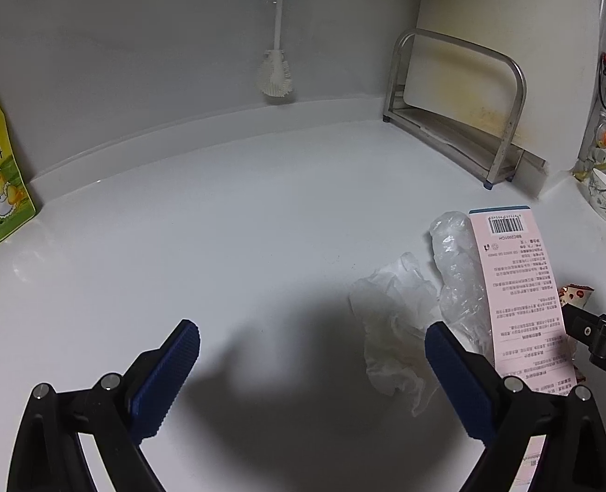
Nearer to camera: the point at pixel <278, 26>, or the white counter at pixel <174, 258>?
Going with the white counter.
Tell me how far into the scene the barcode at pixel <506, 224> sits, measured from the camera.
About 163 millimeters.
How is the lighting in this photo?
Fairly dim, with soft shadows under the gripper.
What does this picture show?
A black gripper with blue pads is over a white surface that holds a crumpled tissue, clear plastic, a pink printed package and a metal rack holding a board.
